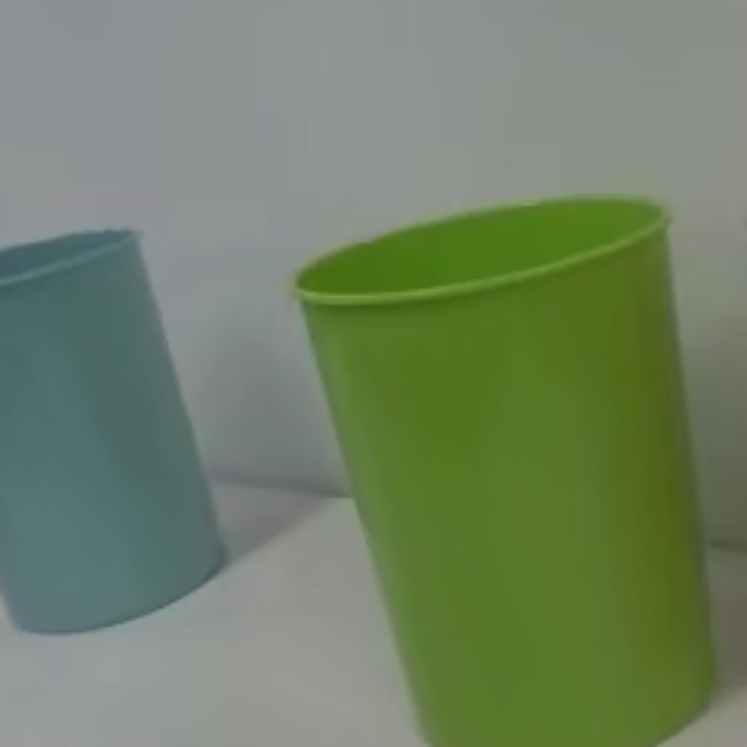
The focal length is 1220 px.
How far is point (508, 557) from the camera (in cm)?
46.8
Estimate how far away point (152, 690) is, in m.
0.649
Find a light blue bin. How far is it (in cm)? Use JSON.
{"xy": [59, 404], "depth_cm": 65.7}
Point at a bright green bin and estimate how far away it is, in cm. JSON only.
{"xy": [514, 438], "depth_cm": 44.0}
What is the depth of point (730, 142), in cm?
56.0
